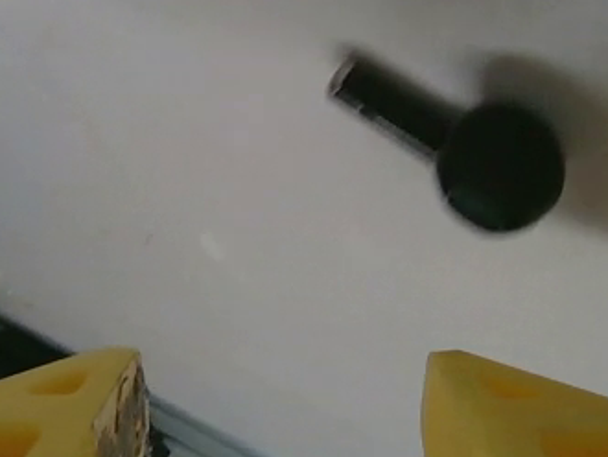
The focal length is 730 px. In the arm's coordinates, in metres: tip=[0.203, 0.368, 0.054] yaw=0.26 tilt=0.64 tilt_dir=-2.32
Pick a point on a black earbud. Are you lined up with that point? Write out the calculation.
Black earbud: pixel (472, 142)
Spot straight below the gripper: (401, 205)
Gap right in the image ~ 0.009 m
Gap up in the image ~ 0.027 m
Image right, in the arm's axes = (cos(yaw), sin(yaw)) = (cos(0.26), sin(0.26)) = (0.966, 0.257)
Image up, in the arm's axes = (-sin(yaw), cos(yaw)) = (-0.257, 0.966)
Move = gap right * image right + gap up * image up = 0.009 * (0.966, 0.257) + 0.027 * (-0.257, 0.966) = (0.002, 0.028) m
New position = tip + move = (0.203, 0.368) + (0.002, 0.028) = (0.205, 0.396) m
Length of the move = sqrt(0.002**2 + 0.028**2) = 0.028 m
Lined up (within 0.02 m)? 0.028 >= 0.02, so no
